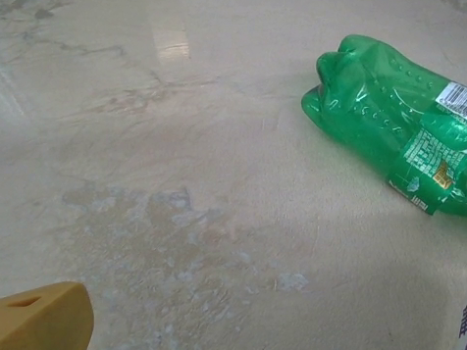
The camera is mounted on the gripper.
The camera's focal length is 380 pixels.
<question>How much does the wrist need to advance for the fingertips to be even with the green bottle at (420, 125) (centimetres)? Return JSON.</question>
<answer>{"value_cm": 12.2}</answer>
<question>Which way must you shift to be aligned with the green bottle at (420, 125): left or right? Return JSON.</question>
<answer>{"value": "right"}</answer>
